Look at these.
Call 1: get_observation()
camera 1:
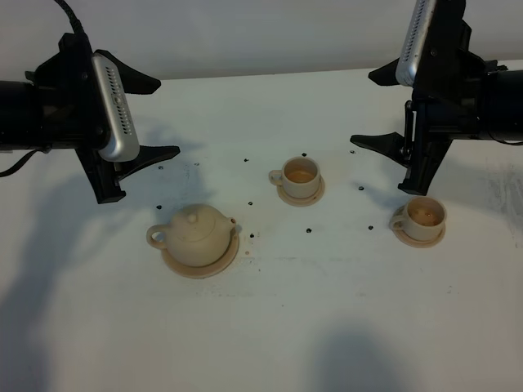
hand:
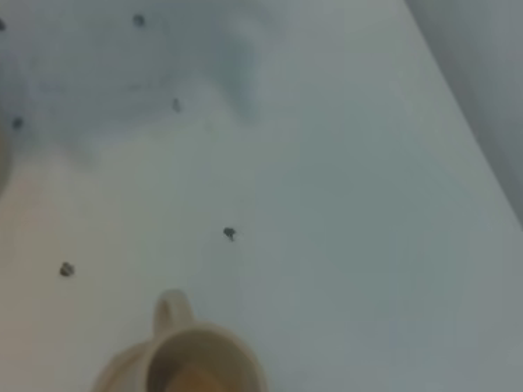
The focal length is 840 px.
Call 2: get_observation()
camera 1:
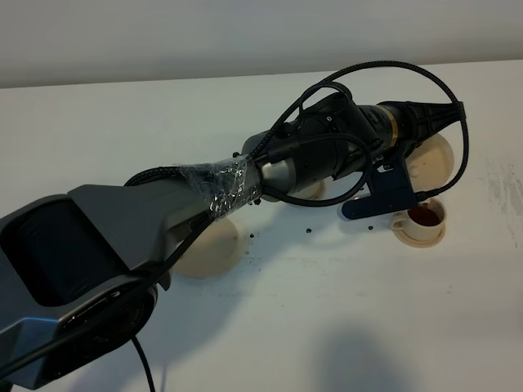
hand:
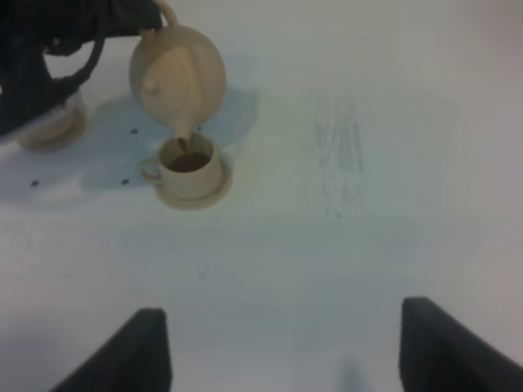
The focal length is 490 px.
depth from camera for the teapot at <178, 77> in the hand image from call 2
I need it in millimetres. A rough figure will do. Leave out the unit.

375

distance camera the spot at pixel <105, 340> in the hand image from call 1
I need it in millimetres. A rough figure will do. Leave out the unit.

375

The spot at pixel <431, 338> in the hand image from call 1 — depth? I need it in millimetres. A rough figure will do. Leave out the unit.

462

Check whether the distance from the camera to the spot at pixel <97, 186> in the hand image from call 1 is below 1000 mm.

yes

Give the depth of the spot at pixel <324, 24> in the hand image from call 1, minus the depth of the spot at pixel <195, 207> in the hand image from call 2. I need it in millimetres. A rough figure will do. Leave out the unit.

112

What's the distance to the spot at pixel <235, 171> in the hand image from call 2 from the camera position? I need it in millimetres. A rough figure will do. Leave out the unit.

481

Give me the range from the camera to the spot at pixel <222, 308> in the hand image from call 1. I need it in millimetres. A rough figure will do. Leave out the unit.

410

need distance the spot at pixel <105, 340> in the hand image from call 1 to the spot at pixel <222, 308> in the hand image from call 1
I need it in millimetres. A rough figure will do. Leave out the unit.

62

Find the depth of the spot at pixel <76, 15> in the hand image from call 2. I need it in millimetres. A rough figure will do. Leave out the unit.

338

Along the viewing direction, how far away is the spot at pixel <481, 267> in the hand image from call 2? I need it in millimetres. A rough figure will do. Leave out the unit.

394

